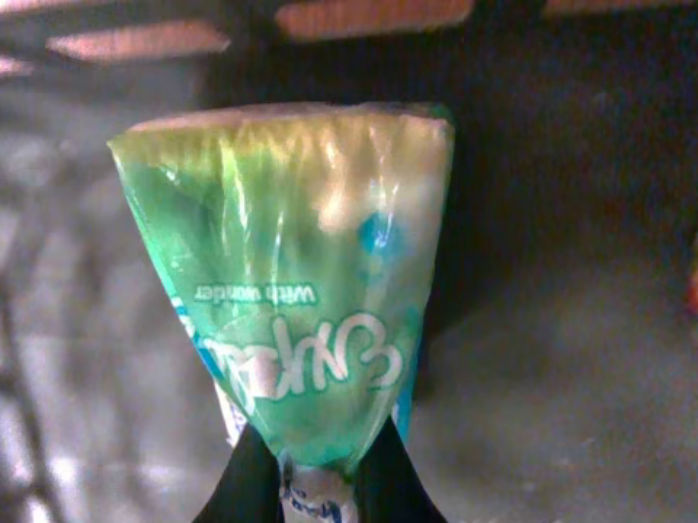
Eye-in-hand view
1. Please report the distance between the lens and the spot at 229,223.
approximately 0.074 m
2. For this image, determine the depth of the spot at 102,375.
approximately 0.118 m
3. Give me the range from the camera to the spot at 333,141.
approximately 0.072 m
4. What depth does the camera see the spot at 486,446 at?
approximately 0.110 m
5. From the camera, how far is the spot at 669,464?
approximately 0.106 m
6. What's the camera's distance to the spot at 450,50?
approximately 0.089 m
